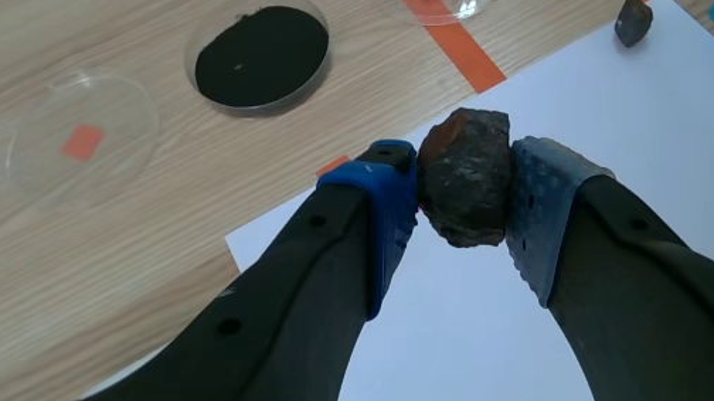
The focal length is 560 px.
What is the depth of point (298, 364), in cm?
8.5
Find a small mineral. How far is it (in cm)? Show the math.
Pixel: (465, 152)
Endpoints: (464, 109), (464, 247)
Apparent size = 247 - 109 = 138 px
True size ~ 3.3 cm
Distance from the camera = focal length * true size / apparent size = 560 * 3.3 / 138 = 13.4 cm
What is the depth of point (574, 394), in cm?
23.8
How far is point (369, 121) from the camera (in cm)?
31.1
